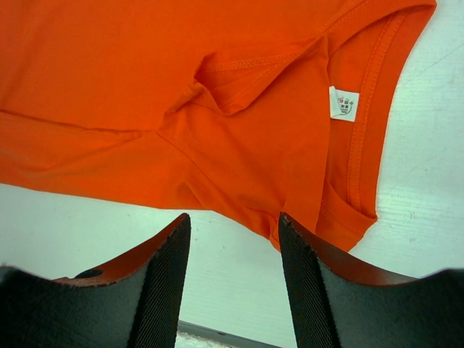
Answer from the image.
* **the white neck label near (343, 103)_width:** 2.4 cm
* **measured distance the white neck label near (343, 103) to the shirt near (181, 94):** 15.7 cm
